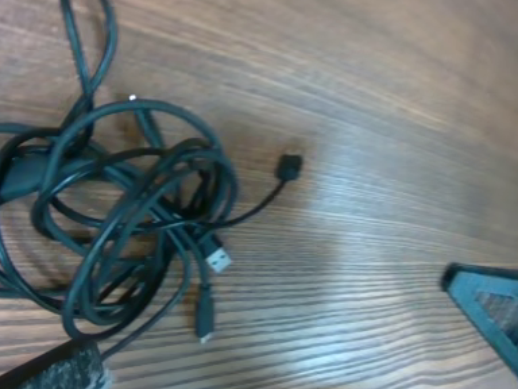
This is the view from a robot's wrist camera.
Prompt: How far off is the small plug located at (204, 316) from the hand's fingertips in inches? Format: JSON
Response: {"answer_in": 7.0}

